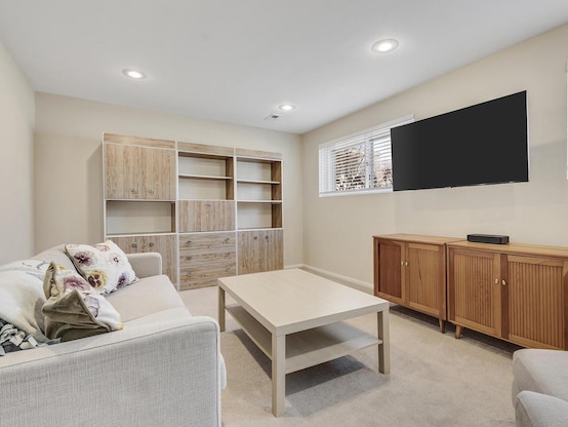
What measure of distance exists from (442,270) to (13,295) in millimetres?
2621

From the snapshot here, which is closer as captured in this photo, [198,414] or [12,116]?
[198,414]

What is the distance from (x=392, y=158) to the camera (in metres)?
3.01

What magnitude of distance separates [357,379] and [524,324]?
1186mm

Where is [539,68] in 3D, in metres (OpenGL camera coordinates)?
(1.96, 1.11, -2.09)

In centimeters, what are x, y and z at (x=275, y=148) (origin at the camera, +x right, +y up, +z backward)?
(-14, 110, -480)

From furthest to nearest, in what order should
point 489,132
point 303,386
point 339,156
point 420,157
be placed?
point 339,156 → point 420,157 → point 489,132 → point 303,386

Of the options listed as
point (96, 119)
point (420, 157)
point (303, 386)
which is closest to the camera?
point (303, 386)

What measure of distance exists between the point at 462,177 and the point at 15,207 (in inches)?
152

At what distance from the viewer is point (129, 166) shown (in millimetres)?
3431

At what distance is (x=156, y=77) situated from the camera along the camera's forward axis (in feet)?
9.32

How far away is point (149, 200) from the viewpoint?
3603 millimetres

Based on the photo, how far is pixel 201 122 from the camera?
4.16m

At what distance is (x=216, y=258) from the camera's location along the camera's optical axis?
13.0ft

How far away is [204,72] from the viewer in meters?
2.73

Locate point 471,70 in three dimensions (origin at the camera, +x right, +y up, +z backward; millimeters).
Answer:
(1723, 1315, -2531)

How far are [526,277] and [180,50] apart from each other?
10.1 feet

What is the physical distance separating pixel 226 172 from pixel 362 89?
7.41 feet

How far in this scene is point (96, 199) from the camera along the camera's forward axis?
3551mm

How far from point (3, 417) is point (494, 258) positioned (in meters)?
2.58

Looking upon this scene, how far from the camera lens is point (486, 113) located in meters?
2.17

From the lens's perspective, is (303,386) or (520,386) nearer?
(520,386)
